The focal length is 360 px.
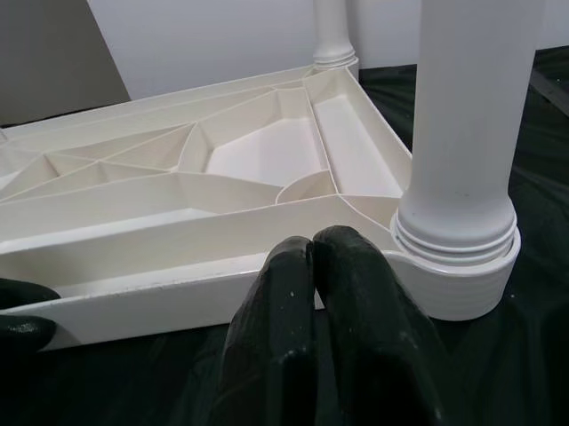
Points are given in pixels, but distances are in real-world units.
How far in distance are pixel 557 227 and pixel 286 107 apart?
0.25 meters

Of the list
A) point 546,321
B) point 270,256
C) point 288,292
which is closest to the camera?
point 288,292

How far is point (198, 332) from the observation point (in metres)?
0.18

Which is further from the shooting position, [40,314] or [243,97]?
[243,97]

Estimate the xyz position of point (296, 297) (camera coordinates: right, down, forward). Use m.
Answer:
(0.002, 0.016, 0.064)

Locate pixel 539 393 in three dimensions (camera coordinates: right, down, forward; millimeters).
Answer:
(90, 66, 127)

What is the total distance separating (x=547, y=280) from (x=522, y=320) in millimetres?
28

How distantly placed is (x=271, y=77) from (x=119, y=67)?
1.099 ft

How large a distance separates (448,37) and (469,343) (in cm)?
11.6

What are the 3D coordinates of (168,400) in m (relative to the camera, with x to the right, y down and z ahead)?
(-0.053, 0.088, 0.164)

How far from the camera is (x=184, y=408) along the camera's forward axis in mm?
159

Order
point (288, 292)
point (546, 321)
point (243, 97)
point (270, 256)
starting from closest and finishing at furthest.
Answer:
point (288, 292)
point (270, 256)
point (546, 321)
point (243, 97)

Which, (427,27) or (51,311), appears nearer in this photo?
(427,27)

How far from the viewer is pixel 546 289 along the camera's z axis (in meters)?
0.16

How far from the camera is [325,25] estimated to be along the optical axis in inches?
16.91

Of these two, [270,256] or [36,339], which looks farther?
[36,339]

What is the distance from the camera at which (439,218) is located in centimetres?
14.1

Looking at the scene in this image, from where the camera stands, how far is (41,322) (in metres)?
0.18

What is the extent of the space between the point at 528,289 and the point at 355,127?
0.20m

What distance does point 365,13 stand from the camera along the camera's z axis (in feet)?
1.43

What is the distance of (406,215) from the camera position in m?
0.15

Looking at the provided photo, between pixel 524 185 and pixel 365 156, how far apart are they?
0.344ft

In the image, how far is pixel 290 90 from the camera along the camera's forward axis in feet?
1.18
